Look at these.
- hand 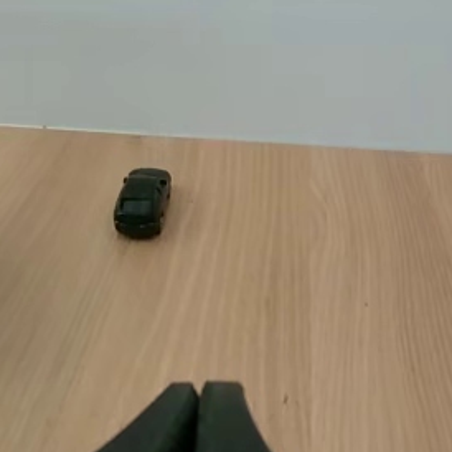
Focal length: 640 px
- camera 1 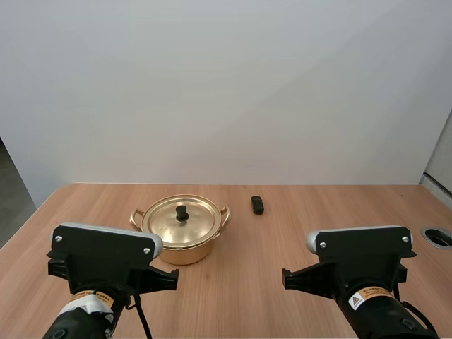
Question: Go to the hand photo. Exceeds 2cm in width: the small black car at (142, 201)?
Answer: yes

